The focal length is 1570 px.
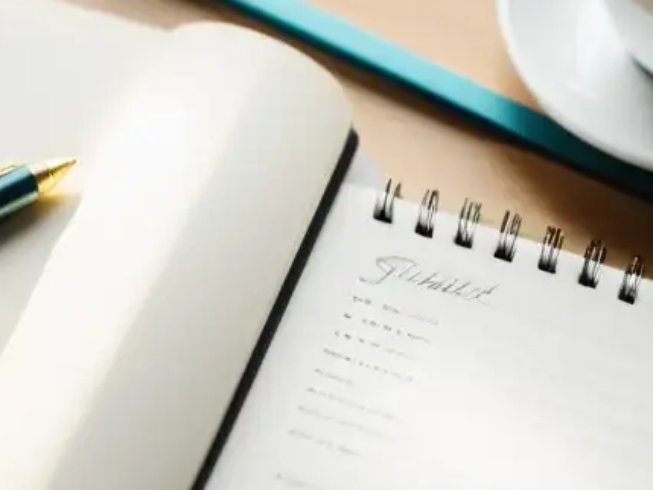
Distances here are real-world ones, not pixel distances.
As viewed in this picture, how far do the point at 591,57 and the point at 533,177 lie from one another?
61 millimetres

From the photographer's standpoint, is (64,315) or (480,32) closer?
(64,315)

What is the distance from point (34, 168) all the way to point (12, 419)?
0.35 ft

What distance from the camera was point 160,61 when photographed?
63cm

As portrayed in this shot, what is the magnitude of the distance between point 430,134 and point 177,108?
4.5 inches

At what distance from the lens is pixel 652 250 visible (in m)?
0.64

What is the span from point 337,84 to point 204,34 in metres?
0.06

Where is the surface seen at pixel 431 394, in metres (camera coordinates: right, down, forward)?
(0.04, 0.05, 0.58)

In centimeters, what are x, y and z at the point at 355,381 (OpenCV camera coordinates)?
(1, 5, 58)

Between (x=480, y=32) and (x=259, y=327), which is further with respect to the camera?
(x=480, y=32)

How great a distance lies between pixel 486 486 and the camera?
1.84 feet

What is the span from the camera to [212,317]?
567 mm

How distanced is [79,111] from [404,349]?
0.54 ft

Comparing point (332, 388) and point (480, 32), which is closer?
point (332, 388)

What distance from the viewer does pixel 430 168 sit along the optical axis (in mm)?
655

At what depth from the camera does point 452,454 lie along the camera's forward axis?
0.57m

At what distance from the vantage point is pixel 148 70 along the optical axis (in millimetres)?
636

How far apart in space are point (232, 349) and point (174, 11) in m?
0.19

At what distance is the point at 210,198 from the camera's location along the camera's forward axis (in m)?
0.59

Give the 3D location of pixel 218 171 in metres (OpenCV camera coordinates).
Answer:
(-0.04, -0.03, 0.59)

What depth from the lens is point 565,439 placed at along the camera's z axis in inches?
22.5
